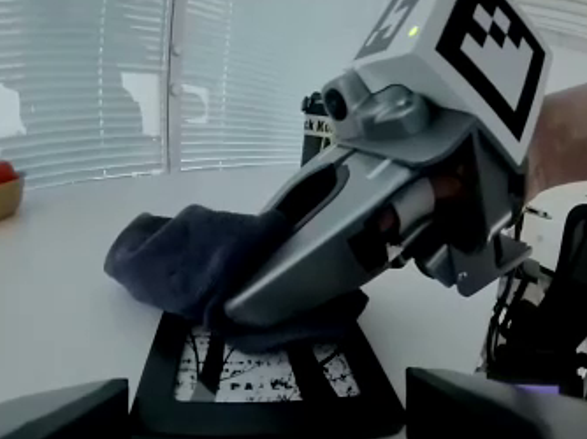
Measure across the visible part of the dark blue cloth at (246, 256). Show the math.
Real span ≈ 6.8 cm
Edges: (211, 330), (269, 210)
Span in the image = √((269 - 211)² + (330 - 210)²) = 133 px
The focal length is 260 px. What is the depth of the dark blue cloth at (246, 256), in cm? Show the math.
Depth = focal length × real span / span in the image = 260 × 6.8 / 133 = 13.3 cm
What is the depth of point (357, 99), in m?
0.130
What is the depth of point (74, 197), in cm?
38.5
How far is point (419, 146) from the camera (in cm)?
10.6
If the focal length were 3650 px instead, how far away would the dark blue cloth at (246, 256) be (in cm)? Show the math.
Depth = focal length × real span / span in the image = 3650 × 6.8 / 133 = 186.6 cm
